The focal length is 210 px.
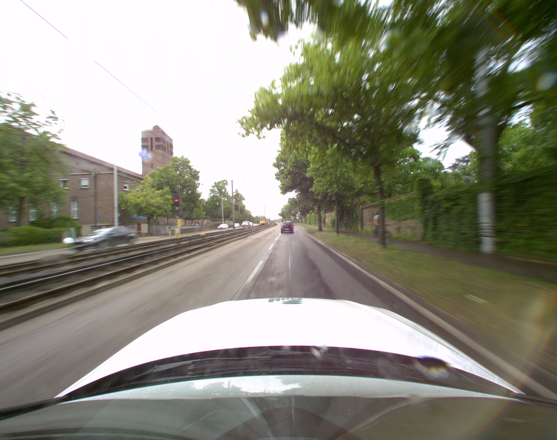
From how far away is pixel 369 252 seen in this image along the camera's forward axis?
7.71m

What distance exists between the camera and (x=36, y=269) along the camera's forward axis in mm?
7089

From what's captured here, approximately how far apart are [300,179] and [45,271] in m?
18.0

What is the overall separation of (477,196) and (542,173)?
2.01 metres

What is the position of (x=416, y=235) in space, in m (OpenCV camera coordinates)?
(7.18, 0.88, 11.12)

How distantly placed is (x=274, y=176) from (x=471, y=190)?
20501mm

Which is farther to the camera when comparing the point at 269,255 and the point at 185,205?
the point at 185,205

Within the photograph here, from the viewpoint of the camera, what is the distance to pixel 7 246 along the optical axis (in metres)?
17.1

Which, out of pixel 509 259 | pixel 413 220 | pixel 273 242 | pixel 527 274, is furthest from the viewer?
pixel 273 242

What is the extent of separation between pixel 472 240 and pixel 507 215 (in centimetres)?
122

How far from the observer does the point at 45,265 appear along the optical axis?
27.8 ft

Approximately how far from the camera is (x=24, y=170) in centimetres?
1974

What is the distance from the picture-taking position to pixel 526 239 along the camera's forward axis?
20.2ft

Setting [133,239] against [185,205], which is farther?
[185,205]

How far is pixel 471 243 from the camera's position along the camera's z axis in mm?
7529

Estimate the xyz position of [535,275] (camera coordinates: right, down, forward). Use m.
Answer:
(5.50, 1.20, 4.52)

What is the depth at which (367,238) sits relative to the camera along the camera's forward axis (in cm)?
1253

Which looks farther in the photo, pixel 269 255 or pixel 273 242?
pixel 273 242

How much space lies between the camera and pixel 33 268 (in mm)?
7060

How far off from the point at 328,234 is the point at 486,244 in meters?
9.81

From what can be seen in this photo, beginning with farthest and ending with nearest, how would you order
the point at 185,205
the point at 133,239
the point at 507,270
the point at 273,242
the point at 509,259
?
the point at 185,205
the point at 133,239
the point at 273,242
the point at 509,259
the point at 507,270

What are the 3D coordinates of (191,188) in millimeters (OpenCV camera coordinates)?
(-18413, -6091, 42280)

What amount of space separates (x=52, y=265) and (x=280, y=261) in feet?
27.6
